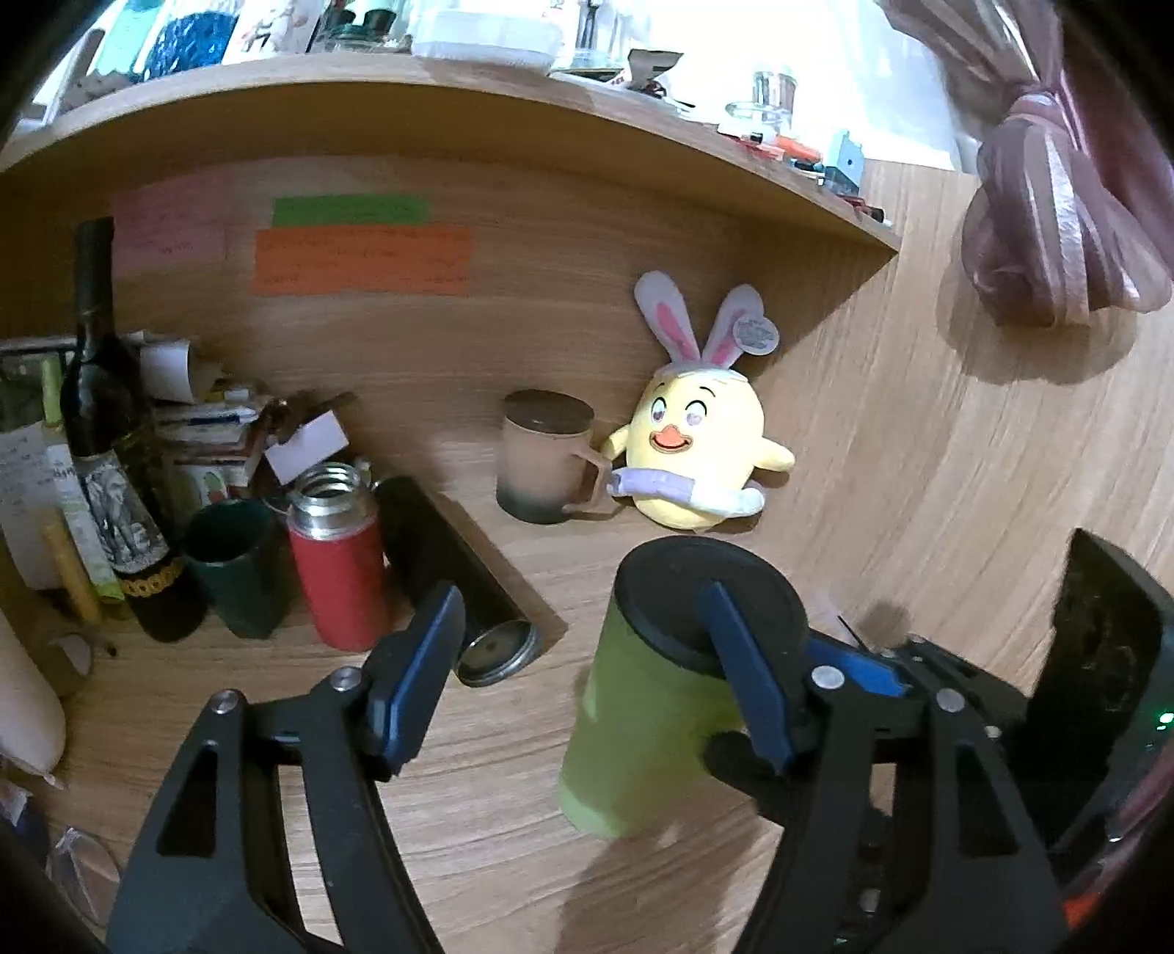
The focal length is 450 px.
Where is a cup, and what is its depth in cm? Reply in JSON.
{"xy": [544, 455], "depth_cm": 42.0}
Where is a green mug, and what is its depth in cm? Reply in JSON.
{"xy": [658, 693], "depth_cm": 11.9}
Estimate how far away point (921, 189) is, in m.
0.264
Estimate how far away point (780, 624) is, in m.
0.126
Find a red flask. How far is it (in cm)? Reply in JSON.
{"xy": [332, 521], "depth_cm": 22.9}
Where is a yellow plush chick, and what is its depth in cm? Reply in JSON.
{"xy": [695, 425], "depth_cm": 43.8}
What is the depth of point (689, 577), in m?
0.139
